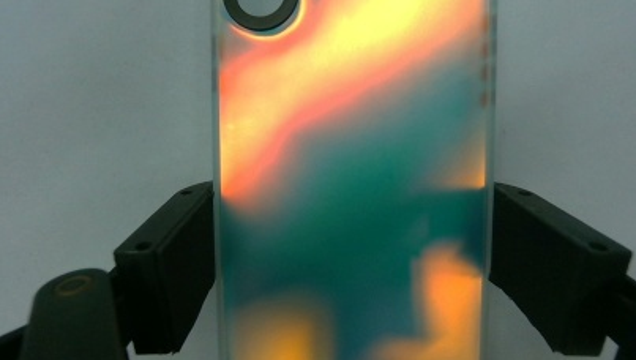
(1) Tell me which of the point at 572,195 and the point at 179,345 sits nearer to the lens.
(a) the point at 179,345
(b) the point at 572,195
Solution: a
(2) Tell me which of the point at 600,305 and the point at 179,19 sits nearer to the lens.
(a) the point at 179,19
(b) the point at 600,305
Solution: b
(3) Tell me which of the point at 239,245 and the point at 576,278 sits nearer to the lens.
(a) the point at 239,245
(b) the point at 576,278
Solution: b
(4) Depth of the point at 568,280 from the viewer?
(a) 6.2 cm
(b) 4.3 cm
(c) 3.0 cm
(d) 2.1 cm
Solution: a
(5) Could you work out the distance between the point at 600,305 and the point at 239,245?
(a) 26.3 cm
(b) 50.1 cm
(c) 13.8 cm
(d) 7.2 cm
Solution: d
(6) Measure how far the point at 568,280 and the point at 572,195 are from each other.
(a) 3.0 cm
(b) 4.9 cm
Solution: b
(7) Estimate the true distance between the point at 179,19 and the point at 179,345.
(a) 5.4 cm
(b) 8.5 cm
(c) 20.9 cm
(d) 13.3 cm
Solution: b
